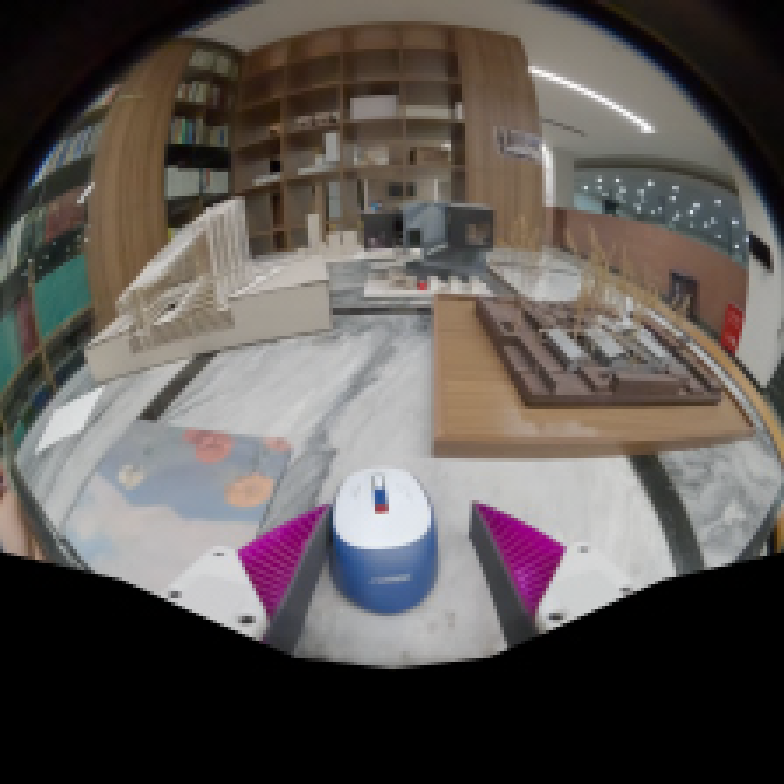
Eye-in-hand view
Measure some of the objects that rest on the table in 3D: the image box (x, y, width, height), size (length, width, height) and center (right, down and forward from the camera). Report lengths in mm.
1. blue and white computer mouse: [329, 469, 109, 143]; [73, 56, 62]; [-3, 90, 159] mm

